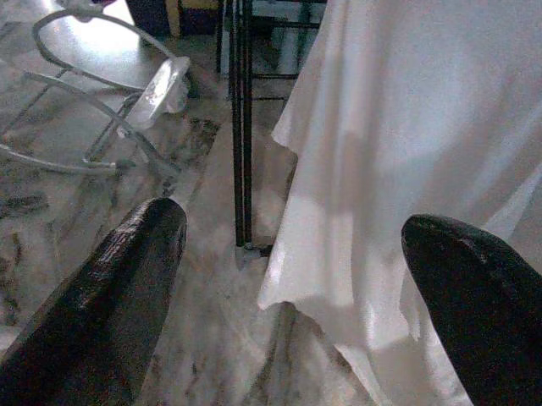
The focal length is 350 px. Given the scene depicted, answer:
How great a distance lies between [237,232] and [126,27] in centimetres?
67.6

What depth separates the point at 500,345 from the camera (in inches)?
2.48

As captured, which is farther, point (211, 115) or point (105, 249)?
point (211, 115)

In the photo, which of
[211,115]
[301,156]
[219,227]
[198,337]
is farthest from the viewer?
[211,115]

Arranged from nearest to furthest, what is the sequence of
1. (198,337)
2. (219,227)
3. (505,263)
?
(505,263)
(198,337)
(219,227)

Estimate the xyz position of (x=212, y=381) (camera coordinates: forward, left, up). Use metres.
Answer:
(0.645, 0.114, -0.340)

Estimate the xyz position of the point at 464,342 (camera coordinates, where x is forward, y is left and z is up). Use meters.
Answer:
(0.073, -0.042, -0.030)

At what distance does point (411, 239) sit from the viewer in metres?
0.097

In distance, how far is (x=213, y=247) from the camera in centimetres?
82.1

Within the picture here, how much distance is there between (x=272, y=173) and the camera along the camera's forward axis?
3.273ft

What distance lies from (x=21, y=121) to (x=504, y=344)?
4.084ft

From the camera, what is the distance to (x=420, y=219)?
94mm

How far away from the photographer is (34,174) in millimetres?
892

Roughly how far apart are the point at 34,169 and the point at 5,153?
0.271 ft

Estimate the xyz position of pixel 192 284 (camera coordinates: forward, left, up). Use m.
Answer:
(0.758, 0.178, -0.183)

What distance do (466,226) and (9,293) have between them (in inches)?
34.57

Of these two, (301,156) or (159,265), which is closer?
(159,265)

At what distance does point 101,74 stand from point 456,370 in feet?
4.385

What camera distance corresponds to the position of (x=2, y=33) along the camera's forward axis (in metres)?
1.257

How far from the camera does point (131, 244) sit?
0.071 m

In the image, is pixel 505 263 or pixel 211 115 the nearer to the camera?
pixel 505 263

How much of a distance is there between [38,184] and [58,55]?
0.585m

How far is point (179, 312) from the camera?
71.6 centimetres
